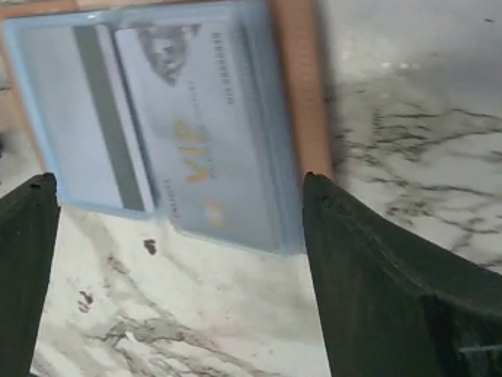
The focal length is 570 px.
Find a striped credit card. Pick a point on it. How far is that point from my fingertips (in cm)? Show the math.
Where the fingertips would meet: at (178, 188), depth: about 14.9 cm
Striped credit card: at (66, 66), depth: about 24.1 cm
Forward = object depth - fingertip depth = 24.1 - 14.9 = 9.2 cm
Right of the fingertips: about -5.1 cm
Down from the fingertips: about -3.9 cm
Distance = sqrt(forward^2 + right^2 + down^2) = sqrt(9.2^2 + (-5.1)^2 + (-3.9)^2) = 11.2 cm
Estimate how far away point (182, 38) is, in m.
0.19
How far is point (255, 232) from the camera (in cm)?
21.0
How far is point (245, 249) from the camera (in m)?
0.24
